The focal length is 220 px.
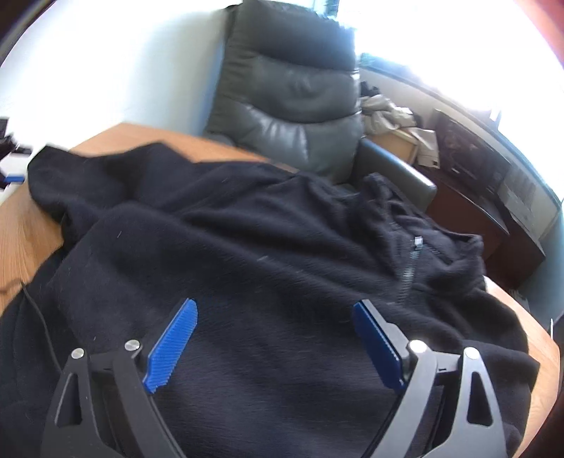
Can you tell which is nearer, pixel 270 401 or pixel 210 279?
pixel 270 401

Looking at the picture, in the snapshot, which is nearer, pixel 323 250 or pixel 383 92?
pixel 323 250

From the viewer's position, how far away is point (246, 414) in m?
0.11

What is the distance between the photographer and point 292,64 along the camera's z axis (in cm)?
61.0

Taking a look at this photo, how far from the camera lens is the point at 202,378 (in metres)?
0.13

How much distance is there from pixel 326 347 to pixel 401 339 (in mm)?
96

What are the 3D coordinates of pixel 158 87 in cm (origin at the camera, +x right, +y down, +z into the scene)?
(-39.1, -51.6, 51.1)

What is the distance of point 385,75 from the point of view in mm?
976

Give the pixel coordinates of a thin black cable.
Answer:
(45,328)

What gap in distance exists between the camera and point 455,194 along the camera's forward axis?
79.9 cm

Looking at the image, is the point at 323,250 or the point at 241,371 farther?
the point at 323,250

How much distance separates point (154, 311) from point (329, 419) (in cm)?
16.2

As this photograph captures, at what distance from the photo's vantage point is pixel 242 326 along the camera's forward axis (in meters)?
0.16

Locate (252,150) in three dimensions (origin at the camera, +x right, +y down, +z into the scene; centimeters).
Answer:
(-7.6, -31.7, 70.9)

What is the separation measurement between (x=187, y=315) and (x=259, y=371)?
79 millimetres

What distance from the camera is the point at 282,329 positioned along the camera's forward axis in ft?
0.53

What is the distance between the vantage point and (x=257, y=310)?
16.9 centimetres

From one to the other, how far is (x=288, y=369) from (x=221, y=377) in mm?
50
